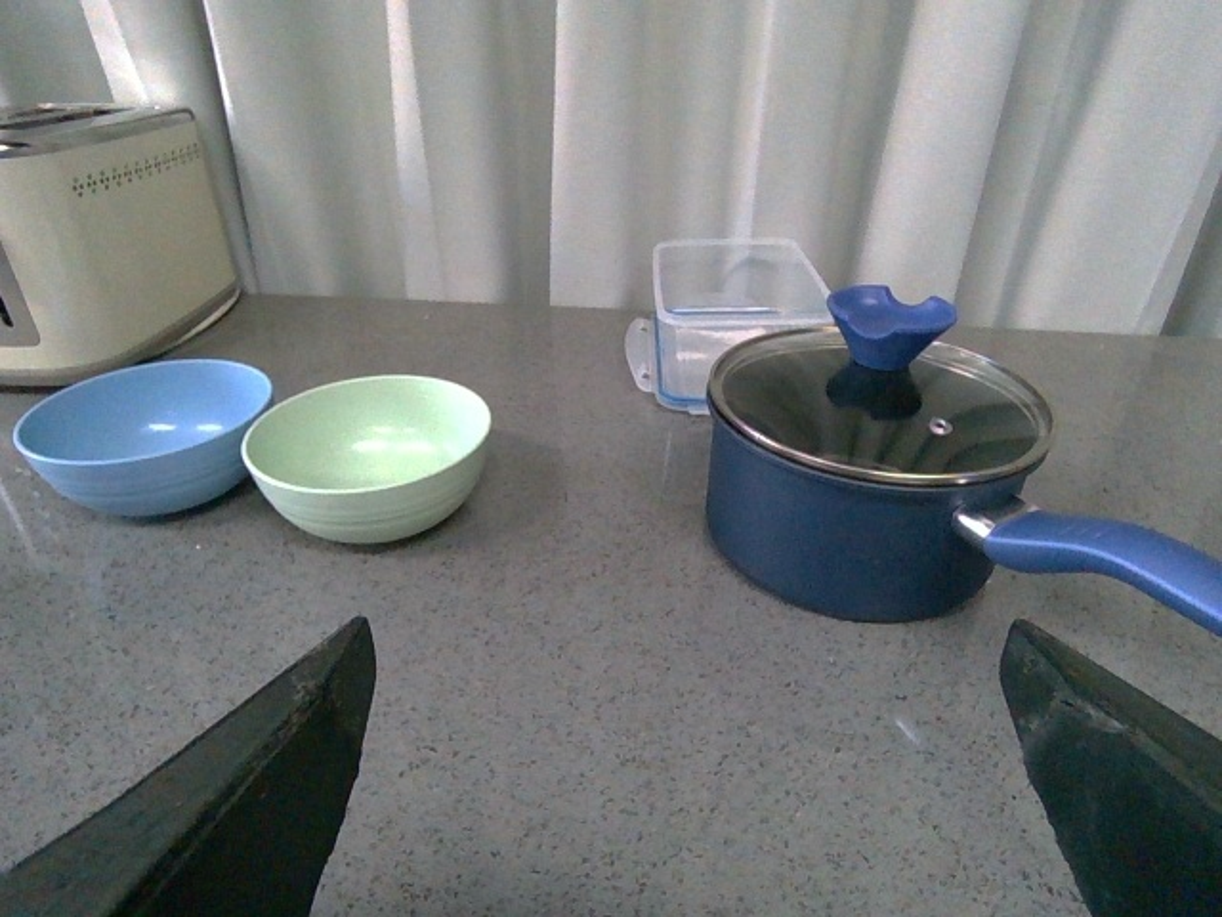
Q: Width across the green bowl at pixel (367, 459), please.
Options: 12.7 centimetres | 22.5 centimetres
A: 12.7 centimetres
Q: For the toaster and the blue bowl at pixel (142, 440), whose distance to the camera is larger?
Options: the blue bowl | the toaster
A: the toaster
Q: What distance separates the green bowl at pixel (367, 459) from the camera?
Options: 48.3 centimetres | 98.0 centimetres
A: 48.3 centimetres
